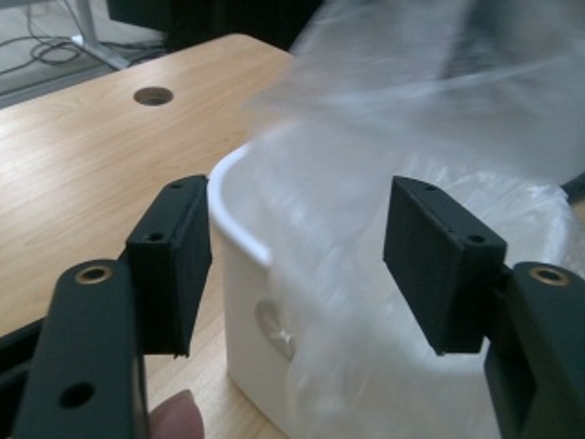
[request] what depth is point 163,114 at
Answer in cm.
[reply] 46.7 cm
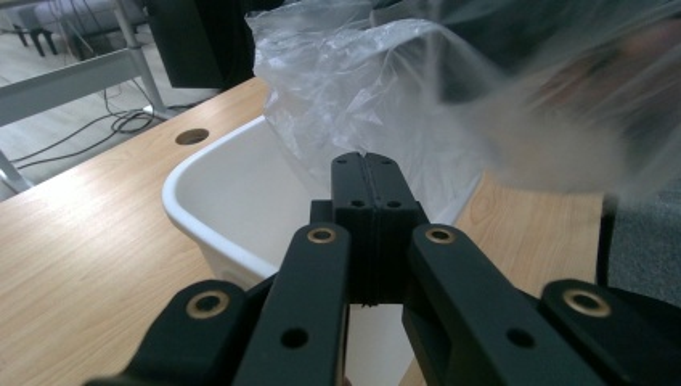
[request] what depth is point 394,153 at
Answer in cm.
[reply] 14.9 cm
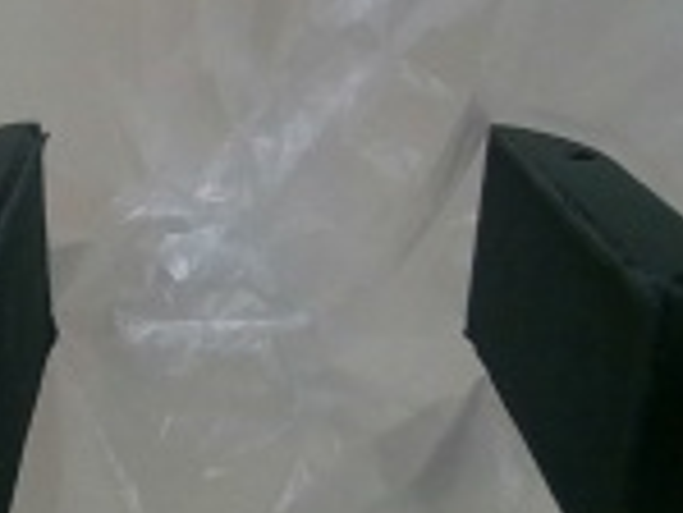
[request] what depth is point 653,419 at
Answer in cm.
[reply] 8.4 cm
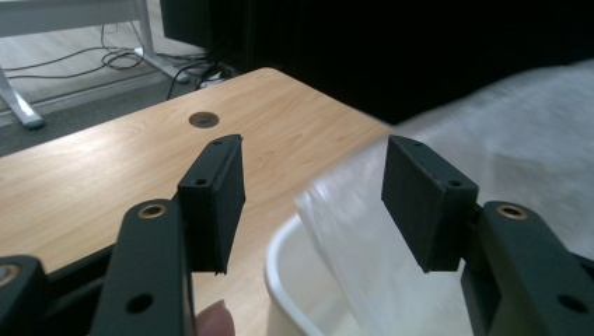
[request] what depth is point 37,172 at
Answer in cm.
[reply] 36.8 cm
